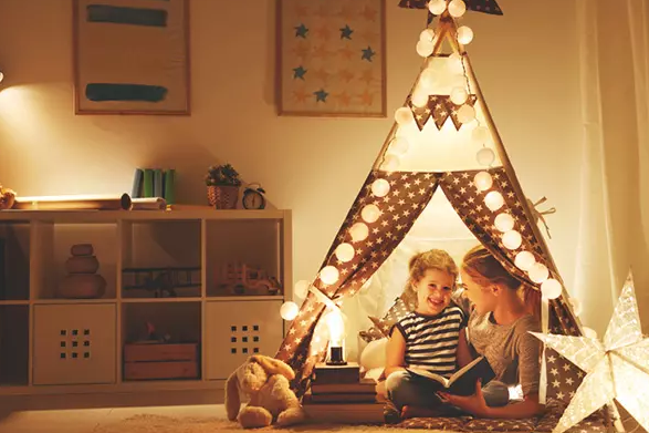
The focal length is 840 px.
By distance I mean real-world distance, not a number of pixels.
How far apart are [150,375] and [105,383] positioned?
0.58 ft

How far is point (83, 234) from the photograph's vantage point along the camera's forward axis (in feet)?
12.4

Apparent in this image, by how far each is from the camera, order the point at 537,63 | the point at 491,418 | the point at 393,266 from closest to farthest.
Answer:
the point at 491,418
the point at 393,266
the point at 537,63

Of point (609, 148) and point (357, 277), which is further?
point (609, 148)

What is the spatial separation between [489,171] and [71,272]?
1736mm

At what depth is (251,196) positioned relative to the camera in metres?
3.80

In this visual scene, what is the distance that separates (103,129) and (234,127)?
0.59 meters

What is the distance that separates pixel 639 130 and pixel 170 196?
203 cm

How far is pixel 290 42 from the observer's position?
3.86 metres

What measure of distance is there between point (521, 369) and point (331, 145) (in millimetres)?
1498

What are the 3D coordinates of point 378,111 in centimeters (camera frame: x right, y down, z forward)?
(25, -49, 389)

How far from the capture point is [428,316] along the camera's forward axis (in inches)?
118

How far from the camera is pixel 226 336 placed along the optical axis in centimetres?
339

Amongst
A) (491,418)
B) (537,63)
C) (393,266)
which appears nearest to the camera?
(491,418)

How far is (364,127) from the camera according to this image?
3.89 m

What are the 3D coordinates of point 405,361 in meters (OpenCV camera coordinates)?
(0.29, 0.51, 2.97)

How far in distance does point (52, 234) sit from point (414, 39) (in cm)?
186

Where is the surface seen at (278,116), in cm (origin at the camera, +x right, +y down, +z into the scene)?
(-21, -46, 386)

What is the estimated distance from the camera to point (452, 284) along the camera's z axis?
302 centimetres

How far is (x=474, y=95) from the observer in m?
2.95

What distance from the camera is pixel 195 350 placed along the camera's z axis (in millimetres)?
3404

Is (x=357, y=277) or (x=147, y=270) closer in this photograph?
(x=357, y=277)

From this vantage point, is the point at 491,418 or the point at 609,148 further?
the point at 609,148
